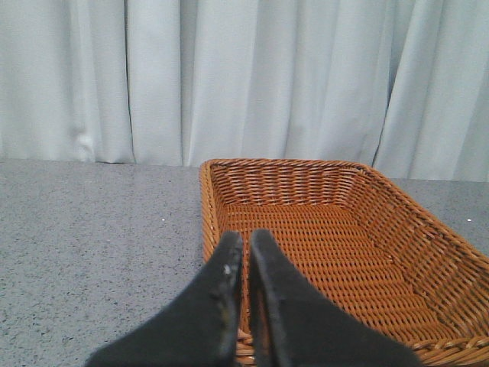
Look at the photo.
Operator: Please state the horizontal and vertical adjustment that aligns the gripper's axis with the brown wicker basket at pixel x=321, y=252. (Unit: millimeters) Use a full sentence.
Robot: The sideways and vertical offset from the gripper's axis to the brown wicker basket at pixel x=321, y=252 is 87 millimeters right and 159 millimeters down.
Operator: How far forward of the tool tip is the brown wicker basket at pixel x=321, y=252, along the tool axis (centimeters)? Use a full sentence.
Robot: The forward offset of the brown wicker basket at pixel x=321, y=252 from the gripper's fingertips along the tool axis is 25.5 centimeters.
